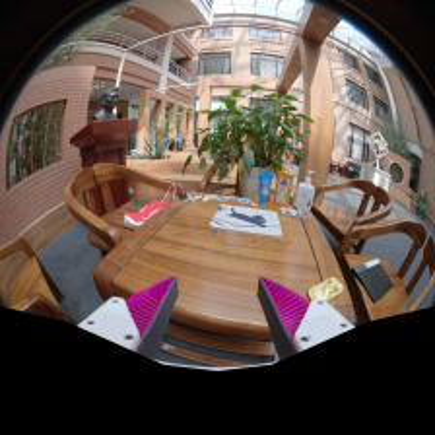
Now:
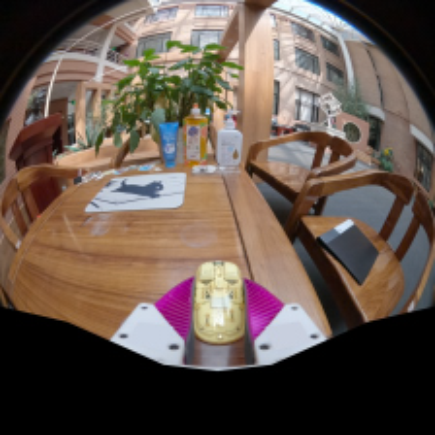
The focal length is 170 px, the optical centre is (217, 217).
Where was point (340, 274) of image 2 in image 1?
[362, 294]
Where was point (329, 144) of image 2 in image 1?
[373, 193]
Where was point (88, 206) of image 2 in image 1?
[211, 222]
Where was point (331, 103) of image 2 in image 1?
[379, 143]
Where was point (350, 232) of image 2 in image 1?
[375, 268]
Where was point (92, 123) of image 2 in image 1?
[155, 133]
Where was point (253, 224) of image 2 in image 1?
[320, 252]
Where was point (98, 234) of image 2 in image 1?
[232, 243]
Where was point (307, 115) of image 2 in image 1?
[359, 153]
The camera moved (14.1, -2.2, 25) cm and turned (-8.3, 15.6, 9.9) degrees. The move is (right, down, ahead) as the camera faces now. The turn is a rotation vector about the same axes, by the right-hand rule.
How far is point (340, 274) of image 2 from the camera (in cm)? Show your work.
In image 1: (362, 294)
Lens distortion: too large to triangulate
Depth by eye ~ 38.7 cm
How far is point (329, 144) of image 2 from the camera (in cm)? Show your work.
In image 1: (373, 193)
Lens distortion: too large to triangulate
Depth by eye ~ 101.4 cm
